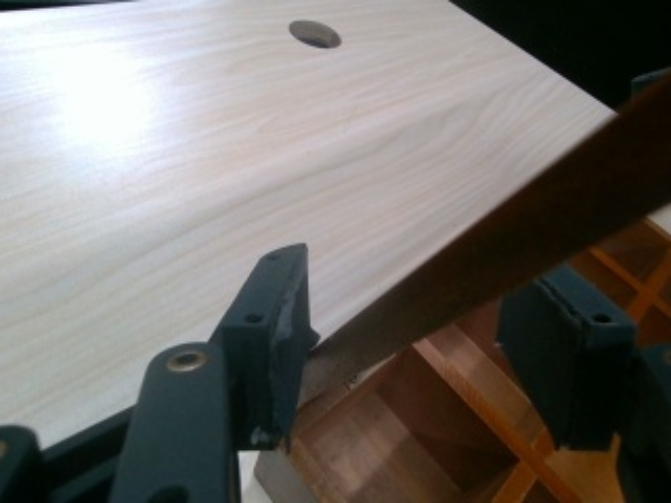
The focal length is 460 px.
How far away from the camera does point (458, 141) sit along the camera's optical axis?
37.0cm

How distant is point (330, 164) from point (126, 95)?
14.1cm

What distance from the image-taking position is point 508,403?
22.7 centimetres

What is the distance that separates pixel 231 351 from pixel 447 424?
0.441ft

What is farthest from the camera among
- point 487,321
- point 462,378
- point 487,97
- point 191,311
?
point 487,97

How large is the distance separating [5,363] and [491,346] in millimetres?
225

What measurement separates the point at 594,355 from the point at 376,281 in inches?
7.52

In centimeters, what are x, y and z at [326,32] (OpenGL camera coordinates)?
(-0.8, 20.9, -43.3)

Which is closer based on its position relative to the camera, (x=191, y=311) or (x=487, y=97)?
(x=191, y=311)

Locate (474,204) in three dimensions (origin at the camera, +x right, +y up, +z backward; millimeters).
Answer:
(101, 34, -324)

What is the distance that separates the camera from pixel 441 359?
6.89 inches

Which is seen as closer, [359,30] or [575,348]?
[575,348]

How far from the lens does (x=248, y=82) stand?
349mm

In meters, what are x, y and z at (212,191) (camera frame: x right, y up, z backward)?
(-0.071, 0.035, -0.271)

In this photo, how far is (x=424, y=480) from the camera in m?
0.193

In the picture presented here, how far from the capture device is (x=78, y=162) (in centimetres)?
26.1

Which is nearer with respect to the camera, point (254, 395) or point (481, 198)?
point (254, 395)

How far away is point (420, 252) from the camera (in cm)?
28.0

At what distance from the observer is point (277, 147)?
310 mm

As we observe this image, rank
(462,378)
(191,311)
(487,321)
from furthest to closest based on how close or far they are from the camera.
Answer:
(487,321) > (191,311) > (462,378)

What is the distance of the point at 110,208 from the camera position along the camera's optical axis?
24.6 centimetres

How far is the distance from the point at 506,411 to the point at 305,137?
0.714 ft

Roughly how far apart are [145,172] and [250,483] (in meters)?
0.179
